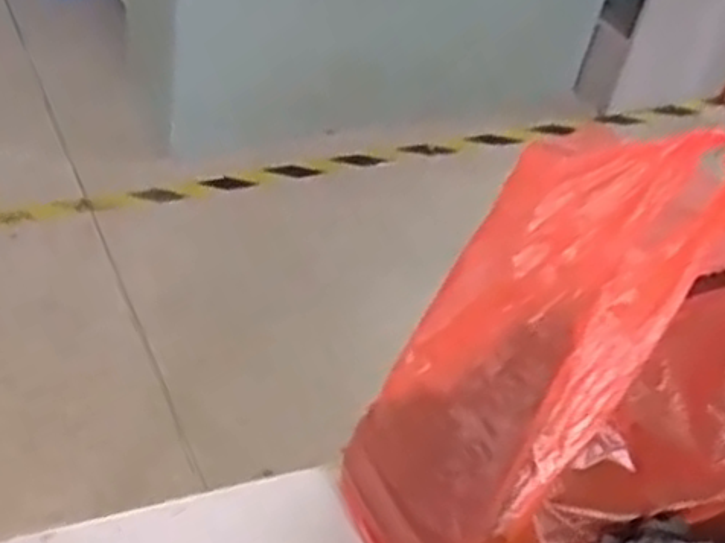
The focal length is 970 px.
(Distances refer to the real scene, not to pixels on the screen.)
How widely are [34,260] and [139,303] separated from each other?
28.4cm

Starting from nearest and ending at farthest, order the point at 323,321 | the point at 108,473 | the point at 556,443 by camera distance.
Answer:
the point at 556,443 → the point at 108,473 → the point at 323,321

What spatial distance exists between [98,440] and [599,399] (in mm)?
1484

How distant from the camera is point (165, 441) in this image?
6.397 ft

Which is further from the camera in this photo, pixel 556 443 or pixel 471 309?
pixel 471 309

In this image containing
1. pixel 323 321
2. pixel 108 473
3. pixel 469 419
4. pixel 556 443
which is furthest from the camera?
pixel 323 321

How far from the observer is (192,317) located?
216.4cm

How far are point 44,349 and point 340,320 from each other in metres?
0.66

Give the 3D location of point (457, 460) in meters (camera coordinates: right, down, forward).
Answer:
(0.068, 0.140, 0.723)

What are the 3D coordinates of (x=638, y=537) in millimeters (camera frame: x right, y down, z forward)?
(192, 190, 711)

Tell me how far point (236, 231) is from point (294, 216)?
0.15 metres

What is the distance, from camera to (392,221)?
237.0 centimetres

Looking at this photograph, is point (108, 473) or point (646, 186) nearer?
point (646, 186)

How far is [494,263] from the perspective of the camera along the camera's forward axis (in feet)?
2.33

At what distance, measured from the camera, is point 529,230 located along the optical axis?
2.267ft

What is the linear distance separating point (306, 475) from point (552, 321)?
282 millimetres

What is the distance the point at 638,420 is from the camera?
0.77 m

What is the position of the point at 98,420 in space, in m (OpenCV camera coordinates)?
(-0.555, 0.312, 1.964)

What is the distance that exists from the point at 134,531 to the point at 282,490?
0.14m

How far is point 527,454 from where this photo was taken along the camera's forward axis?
658 millimetres

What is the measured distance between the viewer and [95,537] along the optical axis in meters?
0.77

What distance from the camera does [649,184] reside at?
2.204 ft
